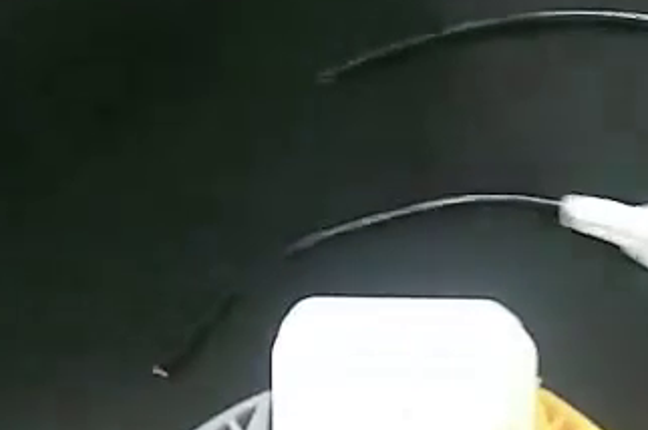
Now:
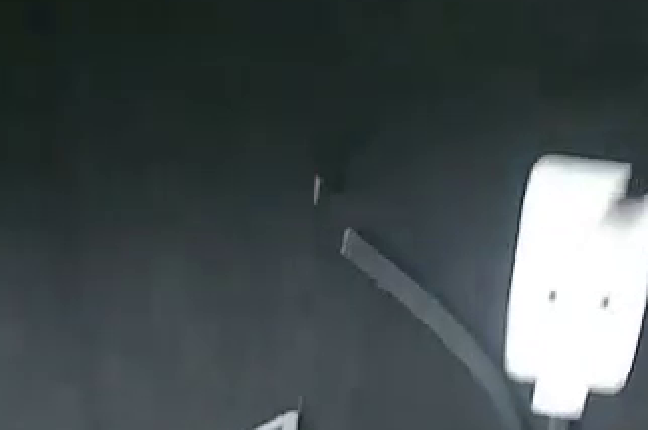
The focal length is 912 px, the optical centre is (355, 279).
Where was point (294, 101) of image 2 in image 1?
[135, 289]
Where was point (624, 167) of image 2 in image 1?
[438, 300]
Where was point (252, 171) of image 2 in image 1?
[100, 358]
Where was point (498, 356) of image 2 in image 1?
out of view
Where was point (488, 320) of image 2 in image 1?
out of view
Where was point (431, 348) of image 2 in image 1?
out of view
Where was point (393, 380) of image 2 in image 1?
out of view
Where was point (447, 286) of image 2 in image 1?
out of view
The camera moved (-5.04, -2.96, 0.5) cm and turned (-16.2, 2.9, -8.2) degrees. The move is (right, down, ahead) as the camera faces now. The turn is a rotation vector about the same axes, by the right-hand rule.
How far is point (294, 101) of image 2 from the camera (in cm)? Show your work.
Same point in image 1: (135, 289)
Lens distortion: small
Without the rotation = (135, 289) rotated by (16.2, -2.9, 8.2) degrees = (95, -14)
Disparity in x = 95 − 294 = -199 px
Pixels from centre = 95 − 355 = -260 px
Depth = (focal length × move right − pixels from centre × move ahead) ÷ disparity = (912 × (-5.04) − (-260) × 0.5) ÷ (-199) = (-4596.48 − (-130)) ÷ (-199) = -4466.48 ÷ (-199) = 22.4 cm
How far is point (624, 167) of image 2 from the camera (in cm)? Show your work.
Same point in image 1: (438, 300)
Lens distortion: small
Without the rotation = (438, 300) rotated by (16.2, -2.9, 8.2) degrees = (408, 47)
Disparity in x = 408 − 624 = -216 px
Pixels from centre = 408 − 355 = 53 px
Depth = (focal length × move right − pixels from centre × move ahead) ÷ disparity = (912 × (-5.04) − 53 × 0.5) ÷ (-216) = (-4596.48 − 26.5) ÷ (-216) = -4622.98 ÷ (-216) = 21.4 cm
